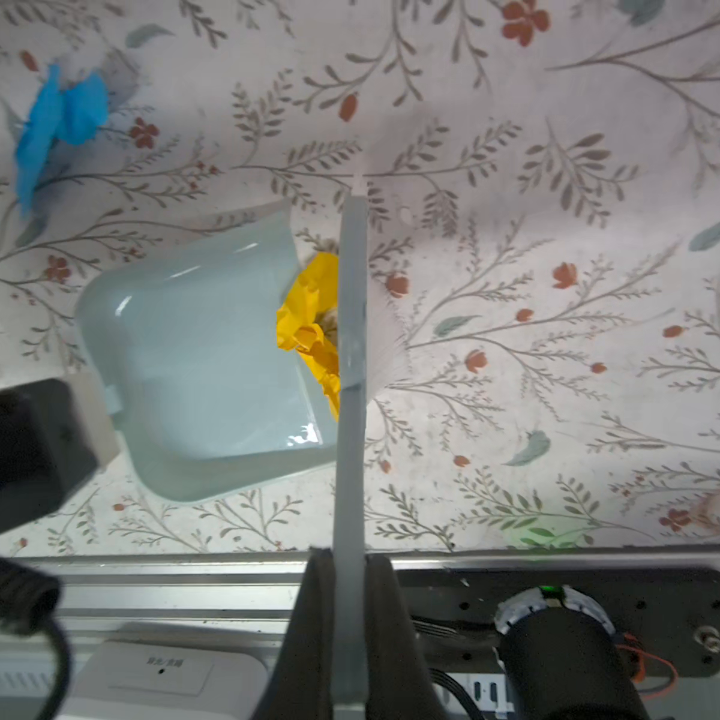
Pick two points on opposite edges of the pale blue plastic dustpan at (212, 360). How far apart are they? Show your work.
True size: about 13.1 cm
Edge pixels: (175, 247), (254, 484)
Size in pixels = sqrt((254 - 175)^2 + (484 - 247)^2) = 250 px
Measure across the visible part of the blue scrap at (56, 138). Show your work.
True size: about 7.5 cm
Edge pixels: (23, 212), (85, 77)
Size in pixels = sqrt((85 - 23)^2 + (212 - 77)^2) = 149 px
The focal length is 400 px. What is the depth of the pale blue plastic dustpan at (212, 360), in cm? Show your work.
Distance from the camera = focal length * true size / size in pixels = 400 * 13.1 / 250 = 21.0 cm
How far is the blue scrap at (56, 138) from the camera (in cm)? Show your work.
Distance from the camera = focal length * true size / size in pixels = 400 * 7.5 / 149 = 20.1 cm
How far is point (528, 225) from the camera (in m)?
0.19
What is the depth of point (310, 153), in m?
0.19
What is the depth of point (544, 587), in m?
0.24
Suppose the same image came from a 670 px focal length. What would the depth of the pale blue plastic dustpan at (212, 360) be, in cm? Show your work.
Distance from the camera = focal length * true size / size in pixels = 670 * 13.1 / 250 = 35.1 cm
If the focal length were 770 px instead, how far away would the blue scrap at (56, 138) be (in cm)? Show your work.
Distance from the camera = focal length * true size / size in pixels = 770 * 7.5 / 149 = 38.8 cm
